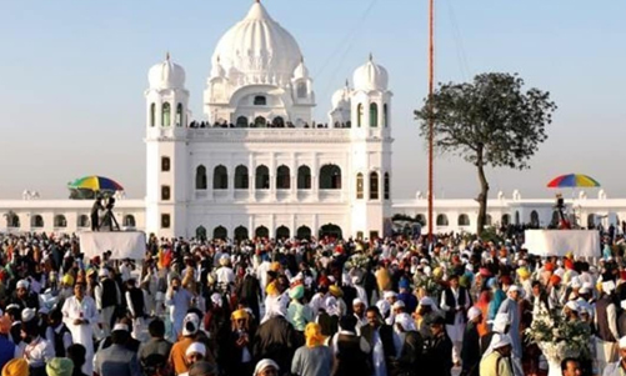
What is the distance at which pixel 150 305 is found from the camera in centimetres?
1770

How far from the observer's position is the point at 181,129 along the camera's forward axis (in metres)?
50.5

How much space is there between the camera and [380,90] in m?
51.7

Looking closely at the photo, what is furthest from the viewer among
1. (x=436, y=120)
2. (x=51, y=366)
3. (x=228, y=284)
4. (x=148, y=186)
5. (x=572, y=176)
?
(x=148, y=186)

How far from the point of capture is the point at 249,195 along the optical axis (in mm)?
50518

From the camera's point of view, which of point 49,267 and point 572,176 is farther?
point 572,176

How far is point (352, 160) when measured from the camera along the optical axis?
51.2 metres

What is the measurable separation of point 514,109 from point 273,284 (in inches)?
1164

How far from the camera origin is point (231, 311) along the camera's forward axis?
12.4 m

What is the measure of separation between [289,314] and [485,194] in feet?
94.9

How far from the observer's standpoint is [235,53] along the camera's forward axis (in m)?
58.6

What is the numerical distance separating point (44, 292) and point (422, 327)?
8485mm

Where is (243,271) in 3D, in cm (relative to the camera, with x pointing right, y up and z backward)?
(-136, -162, -1871)

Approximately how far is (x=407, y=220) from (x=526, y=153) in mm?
18200

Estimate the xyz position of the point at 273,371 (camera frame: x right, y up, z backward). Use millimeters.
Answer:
(-278, -1274, -6730)

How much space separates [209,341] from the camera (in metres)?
9.11

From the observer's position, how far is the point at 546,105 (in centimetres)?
4093

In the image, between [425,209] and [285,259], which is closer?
[285,259]

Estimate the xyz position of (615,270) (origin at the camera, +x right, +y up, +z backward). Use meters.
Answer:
(5.32, -1.45, -17.36)

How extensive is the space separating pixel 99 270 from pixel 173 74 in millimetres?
35077

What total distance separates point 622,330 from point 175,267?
9675 mm

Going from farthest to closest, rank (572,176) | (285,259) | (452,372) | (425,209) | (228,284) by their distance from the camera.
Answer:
(425,209), (572,176), (285,259), (228,284), (452,372)

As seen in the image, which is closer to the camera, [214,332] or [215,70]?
[214,332]
